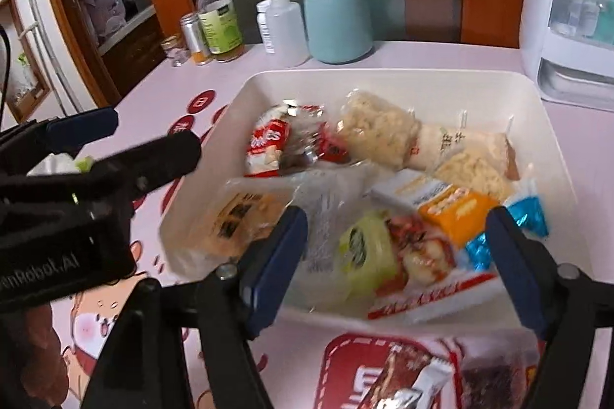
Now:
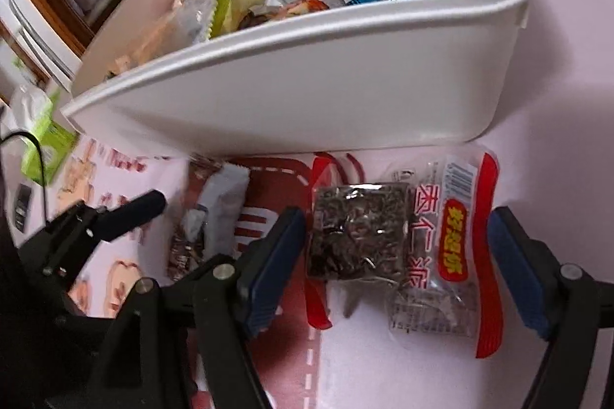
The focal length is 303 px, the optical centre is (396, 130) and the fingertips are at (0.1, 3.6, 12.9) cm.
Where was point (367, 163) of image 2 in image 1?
[465, 344]
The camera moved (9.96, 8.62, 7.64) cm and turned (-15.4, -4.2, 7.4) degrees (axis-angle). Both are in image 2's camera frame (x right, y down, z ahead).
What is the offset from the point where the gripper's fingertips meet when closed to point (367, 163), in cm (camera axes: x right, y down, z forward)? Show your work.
Same point in image 1: (465, 344)
Lens distortion: too large to triangulate
Depth by eye ≈ 14.6 cm
Right of the camera = (x - centre x) * depth / focal length = (367 - 396) * 14.6 / 303 = -1.4 cm
Down from the camera = (y - centre y) * depth / focal length = (163 - 130) * 14.6 / 303 = 1.6 cm
From the fingertips = (right, down, depth) - fingertips = (-1.4, 1.6, 14.6) - (0.1, 3.6, 12.9) = (-1.5, -2.0, 1.7) cm
Would closing now pinch that exact spot? no
